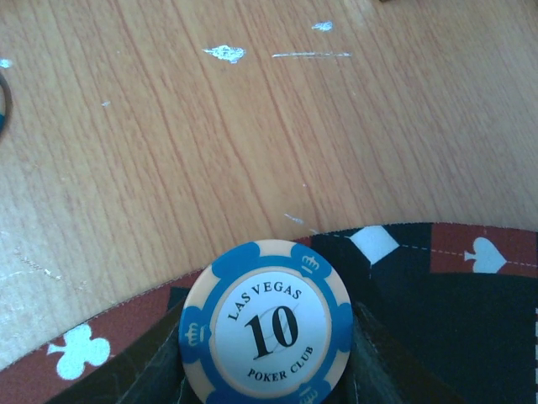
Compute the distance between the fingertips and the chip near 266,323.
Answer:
2.6 centimeters
